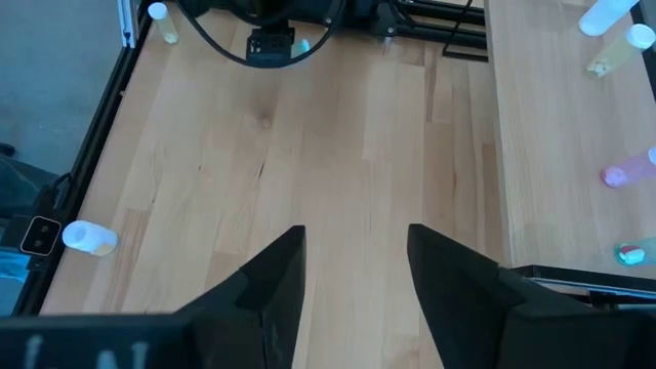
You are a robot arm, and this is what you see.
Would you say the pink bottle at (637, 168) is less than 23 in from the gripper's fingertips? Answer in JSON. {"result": true}
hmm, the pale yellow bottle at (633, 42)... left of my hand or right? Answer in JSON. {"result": "right"}
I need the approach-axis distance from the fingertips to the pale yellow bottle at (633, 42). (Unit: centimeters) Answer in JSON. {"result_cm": 28.3}
